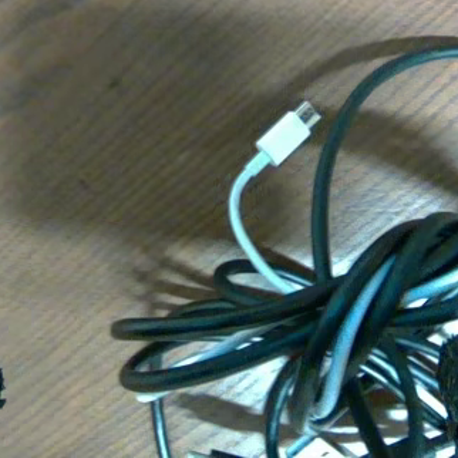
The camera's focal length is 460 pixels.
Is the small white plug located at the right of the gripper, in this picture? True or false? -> True.
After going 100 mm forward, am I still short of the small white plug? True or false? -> False.
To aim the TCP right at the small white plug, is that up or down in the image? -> Up.
